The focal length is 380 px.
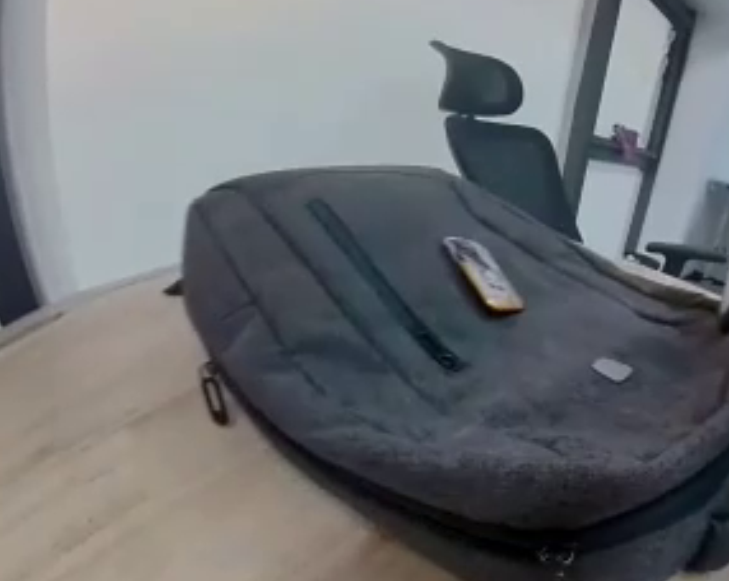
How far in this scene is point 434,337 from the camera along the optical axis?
219 mm

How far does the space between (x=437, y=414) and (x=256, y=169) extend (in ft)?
2.64

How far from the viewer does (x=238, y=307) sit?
0.21 m

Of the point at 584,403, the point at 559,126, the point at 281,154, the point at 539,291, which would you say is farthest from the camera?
the point at 559,126

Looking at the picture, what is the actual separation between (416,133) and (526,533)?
105.9 cm

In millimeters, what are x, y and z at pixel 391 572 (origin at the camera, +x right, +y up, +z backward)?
(2, -107, -129)

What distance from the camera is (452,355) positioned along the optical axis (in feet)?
0.68

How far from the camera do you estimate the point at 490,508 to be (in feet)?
0.34

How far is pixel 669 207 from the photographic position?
5.698 feet

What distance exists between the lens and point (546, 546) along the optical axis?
96 millimetres

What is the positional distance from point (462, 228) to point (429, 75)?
2.746ft

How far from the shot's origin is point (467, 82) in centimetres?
87.3

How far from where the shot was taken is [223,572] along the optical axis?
0.14 meters

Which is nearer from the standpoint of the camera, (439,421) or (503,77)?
(439,421)

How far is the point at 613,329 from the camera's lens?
21.8 cm

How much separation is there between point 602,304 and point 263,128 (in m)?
0.79

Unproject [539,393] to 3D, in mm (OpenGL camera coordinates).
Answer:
(84, -50, -174)

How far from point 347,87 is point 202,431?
0.86 meters

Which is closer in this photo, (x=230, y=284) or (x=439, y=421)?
(x=439, y=421)

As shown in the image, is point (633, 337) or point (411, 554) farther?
point (633, 337)

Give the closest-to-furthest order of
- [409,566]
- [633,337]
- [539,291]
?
[409,566] < [633,337] < [539,291]

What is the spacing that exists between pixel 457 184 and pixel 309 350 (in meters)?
0.22

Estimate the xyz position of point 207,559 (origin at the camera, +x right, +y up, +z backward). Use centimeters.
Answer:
(-7.8, -10.6, -15.1)
